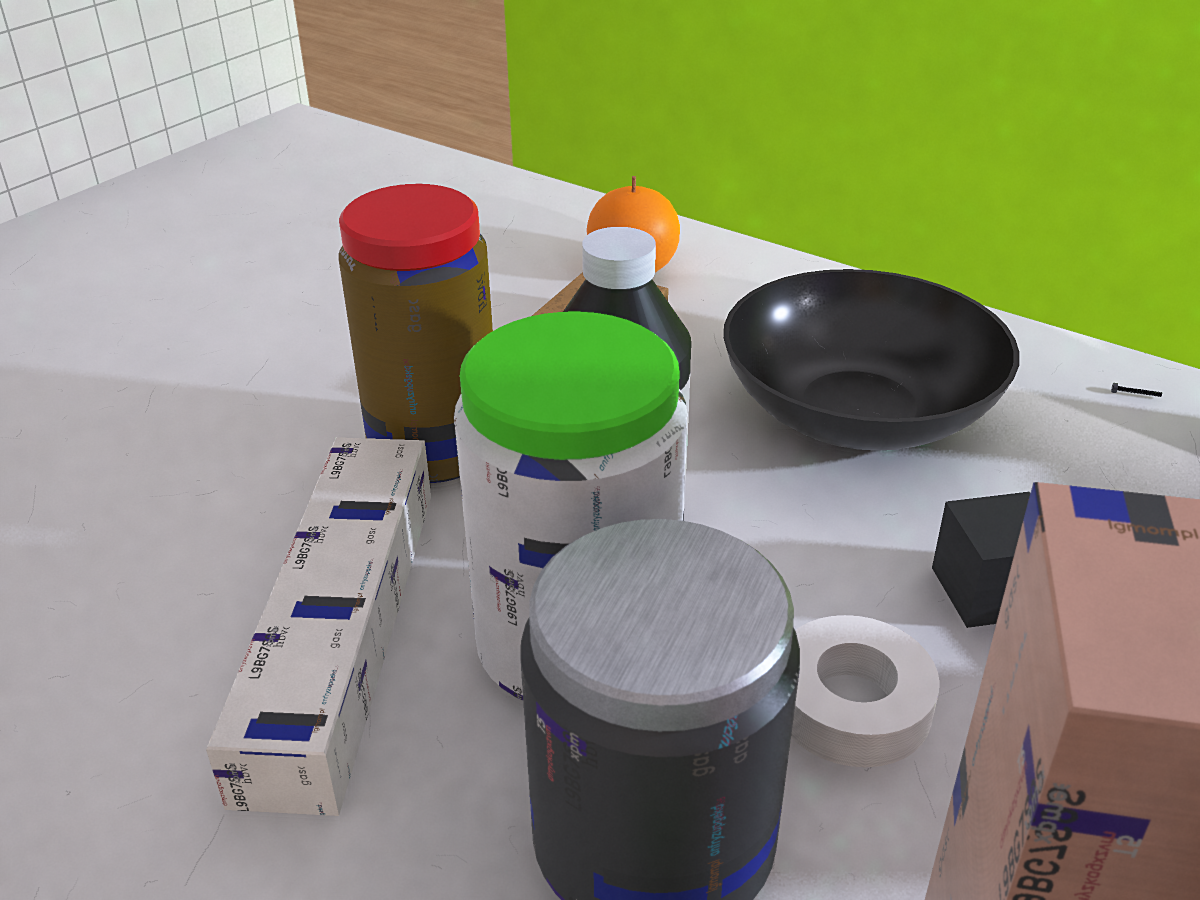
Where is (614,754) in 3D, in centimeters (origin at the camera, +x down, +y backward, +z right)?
(8.9, -35.2, 0.4)

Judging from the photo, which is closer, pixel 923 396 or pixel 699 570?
pixel 699 570

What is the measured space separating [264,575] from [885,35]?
0.736 meters

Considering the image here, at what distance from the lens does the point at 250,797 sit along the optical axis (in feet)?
1.472

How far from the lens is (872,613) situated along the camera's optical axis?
53.6 centimetres

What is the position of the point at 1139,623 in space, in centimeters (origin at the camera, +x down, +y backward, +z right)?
(3.6, -25.4, 11.3)

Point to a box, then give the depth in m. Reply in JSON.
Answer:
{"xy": [323, 634], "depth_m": 0.478}

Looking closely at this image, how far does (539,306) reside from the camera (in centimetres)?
75.7

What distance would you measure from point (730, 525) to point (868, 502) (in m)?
0.072

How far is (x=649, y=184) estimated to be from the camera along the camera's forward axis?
4.109 ft

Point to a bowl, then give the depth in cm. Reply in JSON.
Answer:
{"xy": [869, 357], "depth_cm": 69.5}

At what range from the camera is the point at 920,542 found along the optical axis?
574 millimetres

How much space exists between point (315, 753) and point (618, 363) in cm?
17.7

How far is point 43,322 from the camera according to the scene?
0.746 meters

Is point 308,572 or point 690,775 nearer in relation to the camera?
point 690,775

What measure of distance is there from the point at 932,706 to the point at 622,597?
0.536 ft

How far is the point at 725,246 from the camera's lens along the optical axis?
0.821 metres

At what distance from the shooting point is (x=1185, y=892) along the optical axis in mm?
261

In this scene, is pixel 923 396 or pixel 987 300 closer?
pixel 923 396
